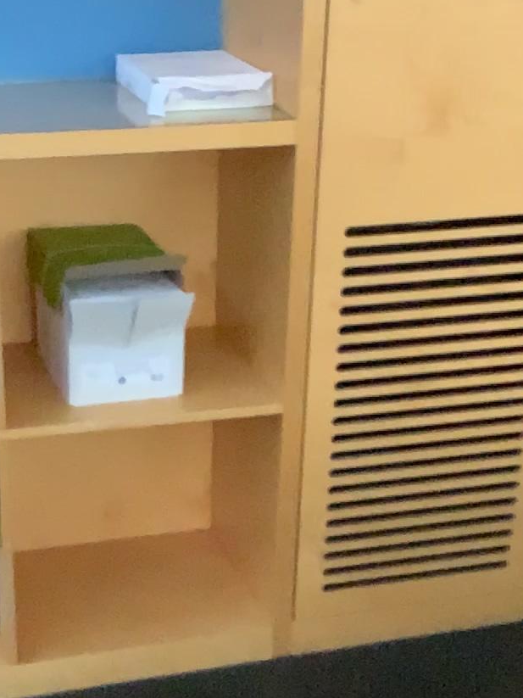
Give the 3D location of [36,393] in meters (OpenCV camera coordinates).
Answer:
(-0.43, 0.09, 2.63)

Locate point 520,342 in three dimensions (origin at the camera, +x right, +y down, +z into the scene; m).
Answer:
(0.50, -0.01, 2.67)

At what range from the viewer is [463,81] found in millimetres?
2435

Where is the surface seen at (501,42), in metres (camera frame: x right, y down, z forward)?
(0.41, -0.52, 2.43)

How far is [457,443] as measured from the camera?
8.88 feet

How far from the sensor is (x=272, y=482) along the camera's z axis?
2.68m

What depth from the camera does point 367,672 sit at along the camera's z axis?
2.68 meters

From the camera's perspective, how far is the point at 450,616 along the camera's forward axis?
2822 mm

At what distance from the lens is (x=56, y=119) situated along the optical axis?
2521mm

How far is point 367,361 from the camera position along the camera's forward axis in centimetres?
259

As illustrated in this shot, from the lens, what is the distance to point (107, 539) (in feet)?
9.78

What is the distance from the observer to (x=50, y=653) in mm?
2606
